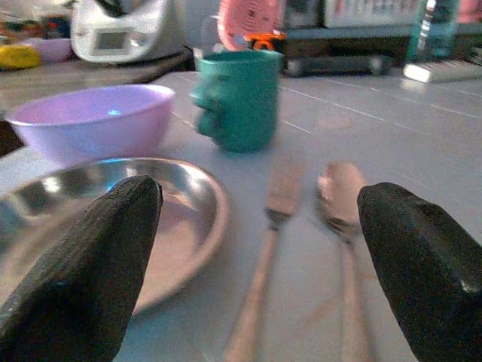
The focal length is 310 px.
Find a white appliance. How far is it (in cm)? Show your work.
Location: (113, 30)
Edge pixels: (71, 31), (182, 31)
Size in the image = 182 - 71 = 111 px
Physical size ≈ 30.8 cm
Depth = focal length × physical size / size in the image = 310 × 30.8 / 111 = 86.0 cm
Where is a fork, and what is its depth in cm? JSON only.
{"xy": [287, 171], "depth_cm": 27.0}
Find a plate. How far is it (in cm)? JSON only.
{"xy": [39, 210], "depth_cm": 20.9}
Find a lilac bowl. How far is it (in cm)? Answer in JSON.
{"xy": [119, 121], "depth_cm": 23.4}
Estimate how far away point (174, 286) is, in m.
0.134
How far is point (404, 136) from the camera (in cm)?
33.3
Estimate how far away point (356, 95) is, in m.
0.484
